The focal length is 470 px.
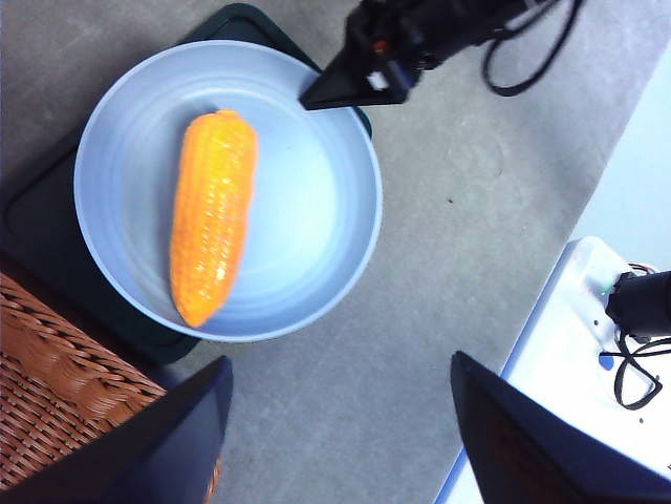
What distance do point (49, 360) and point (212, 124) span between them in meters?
0.17

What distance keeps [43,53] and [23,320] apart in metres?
0.20

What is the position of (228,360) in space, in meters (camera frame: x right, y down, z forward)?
(-0.029, 0.027, 0.119)

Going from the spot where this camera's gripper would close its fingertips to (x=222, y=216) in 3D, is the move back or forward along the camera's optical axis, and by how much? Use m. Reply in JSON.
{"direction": "forward", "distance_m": 0.182}

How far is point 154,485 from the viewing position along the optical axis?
8.3 centimetres

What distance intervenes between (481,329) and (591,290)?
13.6 cm

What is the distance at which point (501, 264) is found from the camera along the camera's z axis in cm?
45.5

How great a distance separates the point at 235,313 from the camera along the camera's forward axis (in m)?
0.34

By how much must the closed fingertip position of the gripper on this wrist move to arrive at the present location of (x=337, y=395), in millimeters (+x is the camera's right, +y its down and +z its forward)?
(-6, 82, 251)

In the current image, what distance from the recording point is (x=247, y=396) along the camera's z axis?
35.1 cm

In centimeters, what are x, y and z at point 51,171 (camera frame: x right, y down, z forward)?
(-19.9, -5.5, 32.8)

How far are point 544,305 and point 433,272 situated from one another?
0.12m

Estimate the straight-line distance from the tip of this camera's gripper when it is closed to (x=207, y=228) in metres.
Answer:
0.21

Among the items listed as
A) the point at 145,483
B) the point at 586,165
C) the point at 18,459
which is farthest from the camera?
the point at 586,165

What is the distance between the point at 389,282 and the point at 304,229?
91 millimetres

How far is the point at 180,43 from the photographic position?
1.246ft

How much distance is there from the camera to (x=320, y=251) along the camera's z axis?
369 mm

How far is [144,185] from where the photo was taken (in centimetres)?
33.0

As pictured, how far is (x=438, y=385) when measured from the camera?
40.6cm

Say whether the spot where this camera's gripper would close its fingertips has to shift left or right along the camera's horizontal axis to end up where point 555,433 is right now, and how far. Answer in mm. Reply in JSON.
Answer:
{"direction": "right", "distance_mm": 35}

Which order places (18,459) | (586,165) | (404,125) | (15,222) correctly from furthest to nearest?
(586,165) > (404,125) > (15,222) > (18,459)

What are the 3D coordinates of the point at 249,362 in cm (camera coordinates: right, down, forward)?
(-7.0, 8.2, 35.5)

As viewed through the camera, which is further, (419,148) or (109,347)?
(419,148)

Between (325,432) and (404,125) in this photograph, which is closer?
(325,432)

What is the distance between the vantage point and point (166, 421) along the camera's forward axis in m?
0.09

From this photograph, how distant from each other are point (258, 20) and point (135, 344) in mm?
282
